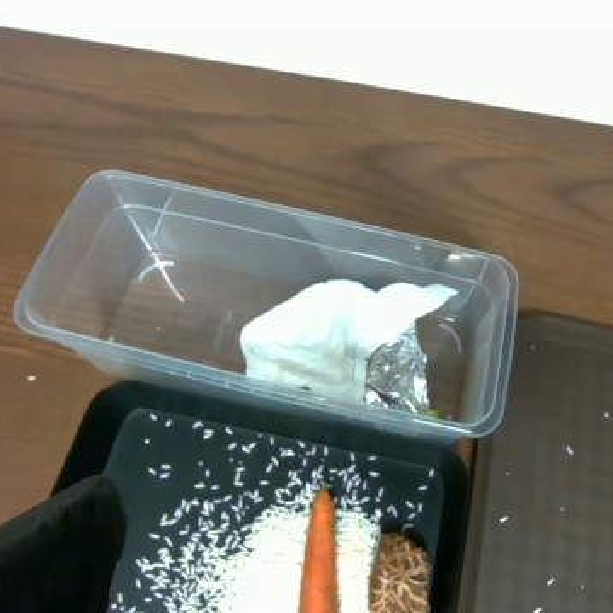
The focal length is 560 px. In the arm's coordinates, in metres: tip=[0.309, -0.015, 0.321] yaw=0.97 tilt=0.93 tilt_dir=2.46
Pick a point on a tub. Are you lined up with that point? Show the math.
Tub: at (77, 280)
Going straight down, the gripper lands at: (336, 567)
Error right in the image: about -0.196 m
Error up in the image: about 0.183 m
Image right, in the arm's axes = (cos(yaw), sin(yaw)) = (cos(0.97), sin(0.97)) = (0.565, 0.825)
Image up, in the arm's axes = (-sin(yaw), cos(yaw)) = (-0.825, 0.565)
Move = error right * image right + error up * image up = -0.196 * (0.565, 0.825) + 0.183 * (-0.825, 0.565) = (-0.262, -0.058) m
Goal = tip + move = (0.309, -0.015) + (-0.262, -0.058) = (0.047, -0.073) m
Distance to move = sqrt((-0.262)^2 + (-0.058)^2) = 0.268 m
Lined up (within 0.02 m)? 0.268 >= 0.02, so no
